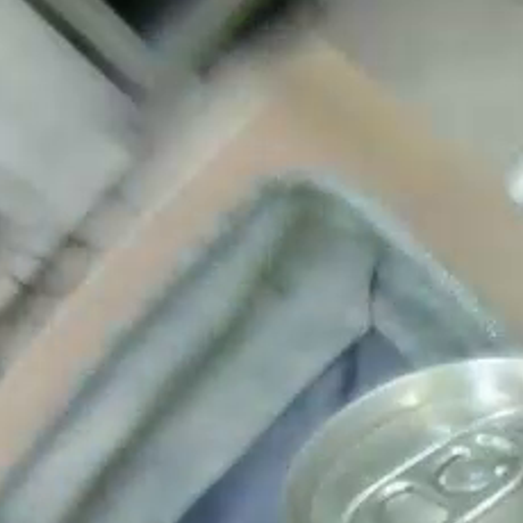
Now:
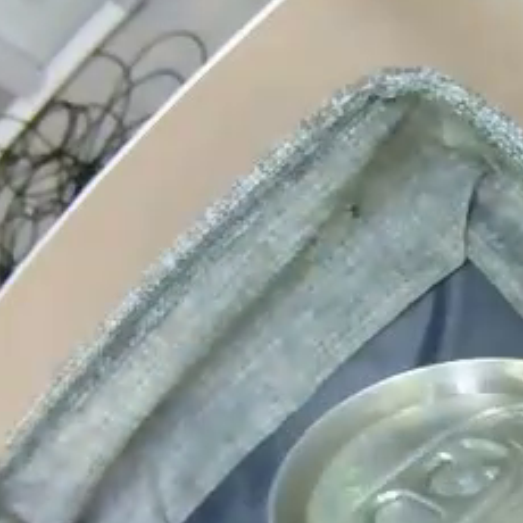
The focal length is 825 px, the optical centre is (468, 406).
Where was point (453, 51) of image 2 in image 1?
[364, 163]
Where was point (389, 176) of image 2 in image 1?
[302, 257]
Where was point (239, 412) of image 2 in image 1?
[191, 460]
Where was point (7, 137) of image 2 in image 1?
[27, 272]
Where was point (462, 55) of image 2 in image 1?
[371, 166]
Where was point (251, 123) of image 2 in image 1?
[207, 231]
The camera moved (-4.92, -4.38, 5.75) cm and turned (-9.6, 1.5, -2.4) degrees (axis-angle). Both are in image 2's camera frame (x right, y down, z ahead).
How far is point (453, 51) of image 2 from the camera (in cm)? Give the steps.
Match in image 1: (364, 163)
Lens distortion: too large to triangulate
Depth by eye ~ 31.0 cm
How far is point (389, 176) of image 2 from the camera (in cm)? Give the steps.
Match in image 1: (302, 257)
Lens distortion: too large to triangulate
Depth by eye ~ 27.0 cm
